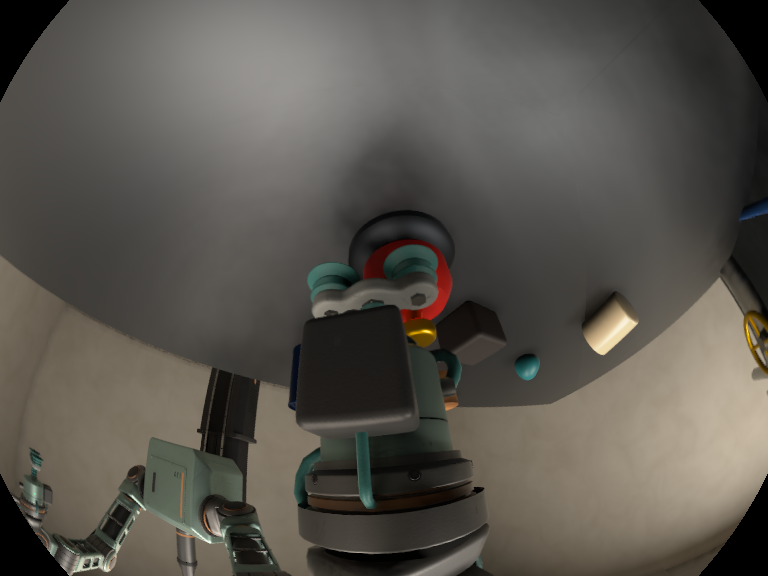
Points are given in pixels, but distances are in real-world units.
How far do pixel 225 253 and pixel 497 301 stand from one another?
29.5cm

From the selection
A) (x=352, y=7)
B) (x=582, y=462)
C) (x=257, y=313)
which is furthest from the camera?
(x=582, y=462)

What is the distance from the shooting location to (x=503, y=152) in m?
0.154

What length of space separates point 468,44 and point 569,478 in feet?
10.594

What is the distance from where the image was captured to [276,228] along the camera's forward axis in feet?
0.617

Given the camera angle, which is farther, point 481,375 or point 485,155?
point 481,375

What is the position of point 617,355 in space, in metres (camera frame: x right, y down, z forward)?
(0.833, 0.241, 0.626)

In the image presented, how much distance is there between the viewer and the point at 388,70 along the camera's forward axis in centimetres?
11.2

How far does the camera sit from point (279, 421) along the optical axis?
2.414 metres

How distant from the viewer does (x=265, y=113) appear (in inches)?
4.80

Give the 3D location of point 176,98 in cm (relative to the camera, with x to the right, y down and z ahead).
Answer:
(-13.6, -12.5, 9.6)

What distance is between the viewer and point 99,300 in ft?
0.712

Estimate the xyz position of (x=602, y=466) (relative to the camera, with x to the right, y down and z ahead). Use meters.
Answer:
(2.142, 1.750, 1.417)

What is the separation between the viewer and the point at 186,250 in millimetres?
189

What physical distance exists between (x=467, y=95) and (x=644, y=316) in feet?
2.374

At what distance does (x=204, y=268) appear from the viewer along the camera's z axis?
20.8cm

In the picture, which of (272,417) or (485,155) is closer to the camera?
(485,155)

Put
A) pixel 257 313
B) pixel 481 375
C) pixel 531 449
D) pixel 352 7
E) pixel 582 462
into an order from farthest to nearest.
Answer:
pixel 531 449 > pixel 582 462 > pixel 481 375 > pixel 257 313 > pixel 352 7

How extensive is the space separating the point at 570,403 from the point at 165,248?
3.152m

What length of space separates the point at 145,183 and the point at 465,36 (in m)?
0.253

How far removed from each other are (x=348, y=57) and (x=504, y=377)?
0.599 m

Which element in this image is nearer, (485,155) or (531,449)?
(485,155)

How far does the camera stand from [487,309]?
28.6 centimetres
